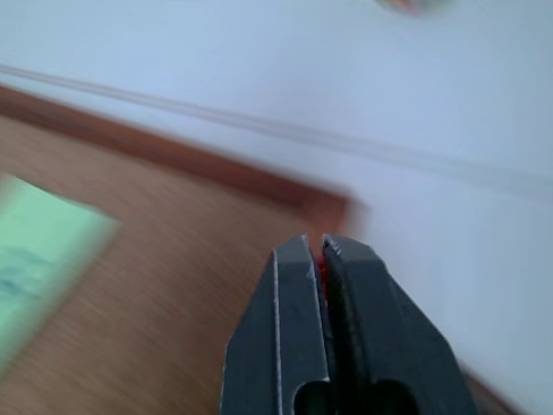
> How far off is the point at (x=33, y=325) from the point at (x=177, y=272) in centimeters? Round it.
6 cm
> Depth order question: does the point at (x=33, y=325) come after the point at (x=261, y=118) going away from the camera? Reply YES or NO.
NO
> depth from camera for the point at (x=30, y=286)
Use centimeters. Round it.
18 cm
> The point at (x=163, y=202) nearer to the lens than the point at (x=10, y=348)? Reply YES or NO.
NO
